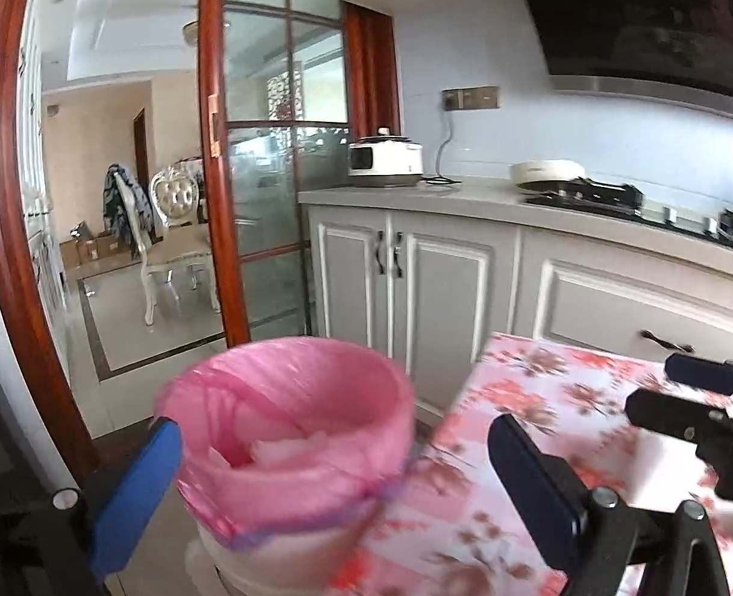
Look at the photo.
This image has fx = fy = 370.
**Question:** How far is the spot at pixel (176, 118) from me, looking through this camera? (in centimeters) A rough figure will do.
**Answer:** 394cm

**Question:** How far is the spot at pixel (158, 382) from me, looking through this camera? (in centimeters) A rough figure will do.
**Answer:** 154cm

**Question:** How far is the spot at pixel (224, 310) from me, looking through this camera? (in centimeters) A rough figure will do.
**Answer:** 127cm

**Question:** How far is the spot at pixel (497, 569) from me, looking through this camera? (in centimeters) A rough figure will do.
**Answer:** 22cm

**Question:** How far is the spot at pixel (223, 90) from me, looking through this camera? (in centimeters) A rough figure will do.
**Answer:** 104cm

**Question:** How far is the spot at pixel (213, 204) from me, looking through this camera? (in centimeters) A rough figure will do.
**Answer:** 114cm

